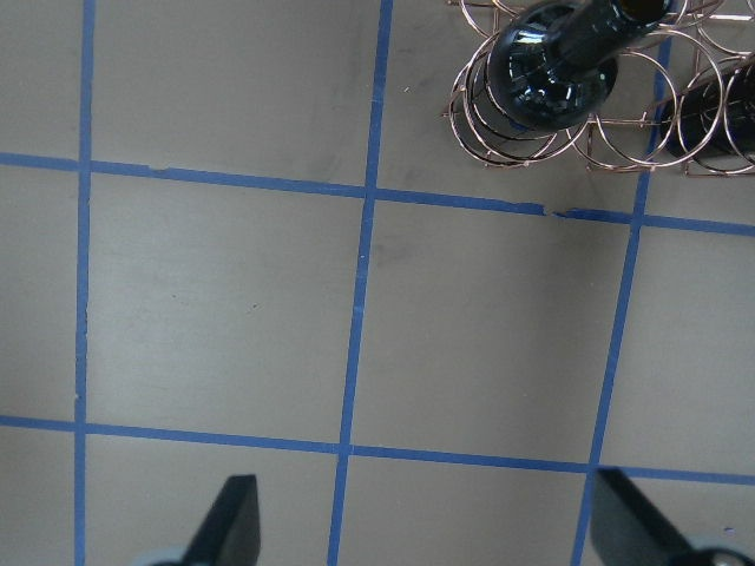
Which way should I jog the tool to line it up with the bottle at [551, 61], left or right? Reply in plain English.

To line up with the bottle at [551, 61], the gripper must shift right.

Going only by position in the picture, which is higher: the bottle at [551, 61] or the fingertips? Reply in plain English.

In the picture, the bottle at [551, 61] appears higher than the fingertips.

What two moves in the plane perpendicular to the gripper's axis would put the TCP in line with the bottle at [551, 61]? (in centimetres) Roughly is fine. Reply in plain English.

To center the bottle at [551, 61] on the tool axis, the gripper moves 8cm to the right and 16cm up.

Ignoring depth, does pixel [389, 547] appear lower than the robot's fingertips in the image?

Yes.

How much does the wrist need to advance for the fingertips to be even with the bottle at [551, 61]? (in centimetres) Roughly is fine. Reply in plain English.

Depth-wise, along the approach, the bottle at [551, 61] lies in front of the fingers by 14cm.

